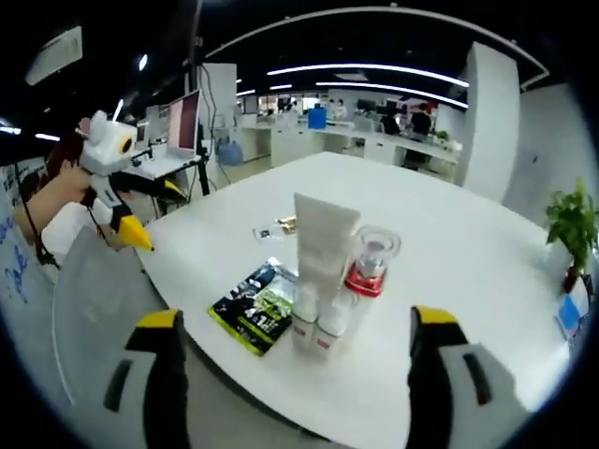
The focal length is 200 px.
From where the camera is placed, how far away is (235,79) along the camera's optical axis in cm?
363.9

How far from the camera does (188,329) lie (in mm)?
226

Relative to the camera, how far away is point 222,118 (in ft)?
11.411

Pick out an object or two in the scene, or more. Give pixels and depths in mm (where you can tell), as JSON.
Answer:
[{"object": "black-and-green sachet pack", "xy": [252, 309], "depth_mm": 263}, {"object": "tall white tube", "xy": [324, 241], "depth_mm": 165}, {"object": "red collar", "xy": [369, 263], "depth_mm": 151}, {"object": "potted plant", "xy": [571, 224]}]

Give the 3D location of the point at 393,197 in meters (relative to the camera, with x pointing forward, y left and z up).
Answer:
(0.606, -0.332, 0.087)

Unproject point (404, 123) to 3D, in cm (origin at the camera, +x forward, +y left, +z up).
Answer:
(329.9, -230.8, 212.8)

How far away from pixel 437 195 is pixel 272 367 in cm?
82.4

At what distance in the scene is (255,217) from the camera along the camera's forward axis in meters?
0.500

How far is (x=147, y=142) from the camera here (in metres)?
1.054

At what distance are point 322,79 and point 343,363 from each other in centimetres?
610.0

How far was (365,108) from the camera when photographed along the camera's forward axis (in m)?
4.258

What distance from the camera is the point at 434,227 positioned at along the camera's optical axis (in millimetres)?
448

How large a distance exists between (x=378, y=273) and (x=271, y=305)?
0.177m

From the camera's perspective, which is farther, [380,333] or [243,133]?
[243,133]

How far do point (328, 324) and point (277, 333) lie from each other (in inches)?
4.30

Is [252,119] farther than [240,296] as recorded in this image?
Yes

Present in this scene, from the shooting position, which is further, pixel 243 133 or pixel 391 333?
pixel 243 133

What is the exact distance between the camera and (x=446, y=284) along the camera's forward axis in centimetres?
28.1
